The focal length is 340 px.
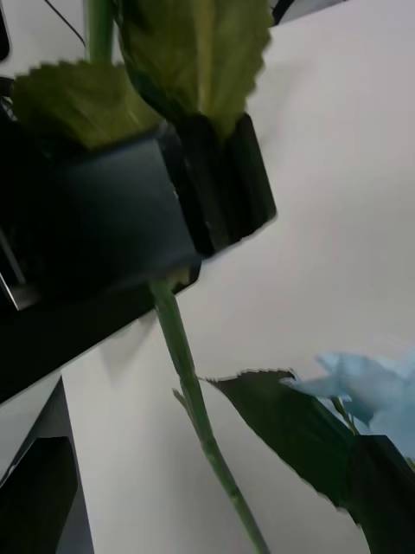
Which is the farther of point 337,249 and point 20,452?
point 20,452

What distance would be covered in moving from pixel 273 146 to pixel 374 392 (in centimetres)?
36.0

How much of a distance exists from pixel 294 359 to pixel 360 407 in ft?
0.512

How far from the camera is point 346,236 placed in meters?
0.293

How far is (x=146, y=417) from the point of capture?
0.411 meters

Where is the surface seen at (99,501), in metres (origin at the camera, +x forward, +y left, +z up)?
(0.421, 0.129, -0.280)

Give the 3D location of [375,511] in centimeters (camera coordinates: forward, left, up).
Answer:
(8.7, -4.5, -6.0)

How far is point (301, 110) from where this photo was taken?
40.5 centimetres

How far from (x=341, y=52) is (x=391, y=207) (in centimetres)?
23.5

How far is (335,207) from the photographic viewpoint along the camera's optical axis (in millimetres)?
313

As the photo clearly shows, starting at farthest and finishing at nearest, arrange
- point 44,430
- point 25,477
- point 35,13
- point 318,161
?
point 44,430 → point 35,13 → point 318,161 → point 25,477

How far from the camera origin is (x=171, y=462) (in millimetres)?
351

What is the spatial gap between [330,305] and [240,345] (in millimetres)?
100

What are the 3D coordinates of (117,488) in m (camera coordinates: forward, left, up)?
(0.404, 0.103, -0.253)

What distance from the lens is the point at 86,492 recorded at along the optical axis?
0.454m

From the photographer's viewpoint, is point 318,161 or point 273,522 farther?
point 318,161

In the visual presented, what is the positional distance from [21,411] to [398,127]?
2.757 m

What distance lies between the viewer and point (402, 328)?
23.2cm

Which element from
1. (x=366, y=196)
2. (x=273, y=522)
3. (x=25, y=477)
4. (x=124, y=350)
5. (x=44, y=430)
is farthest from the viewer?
(x=44, y=430)

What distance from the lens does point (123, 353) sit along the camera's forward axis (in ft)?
1.680

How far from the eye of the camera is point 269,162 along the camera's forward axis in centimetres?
41.4

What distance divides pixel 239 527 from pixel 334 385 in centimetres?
20.0

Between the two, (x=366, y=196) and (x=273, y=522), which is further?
(x=366, y=196)
